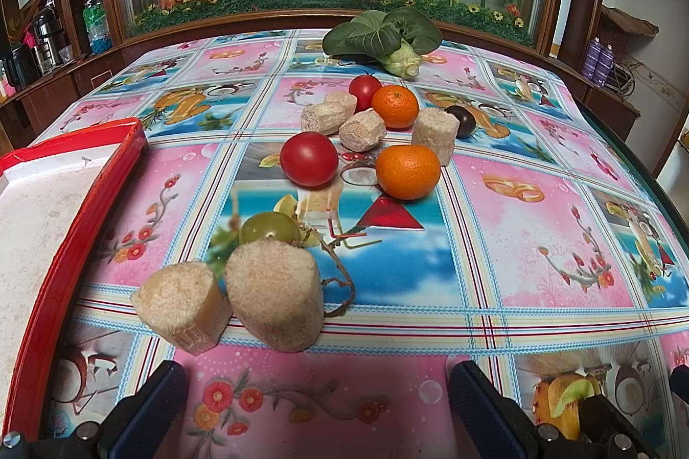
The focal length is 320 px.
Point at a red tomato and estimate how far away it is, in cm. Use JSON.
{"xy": [309, 160], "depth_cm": 15.6}
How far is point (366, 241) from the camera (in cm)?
15.1
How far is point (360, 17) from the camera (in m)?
0.293
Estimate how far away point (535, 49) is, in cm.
80.6
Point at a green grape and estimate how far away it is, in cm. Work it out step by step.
Location: (266, 224)
Edges: (241, 228), (297, 226)
Apparent span = √((297 − 241)² + (228 − 226)²) = 56 px
True span ≈ 2.3 cm
Distance from the camera = focal length × true span / apparent span = 320 × 2.3 / 56 = 13.1 cm
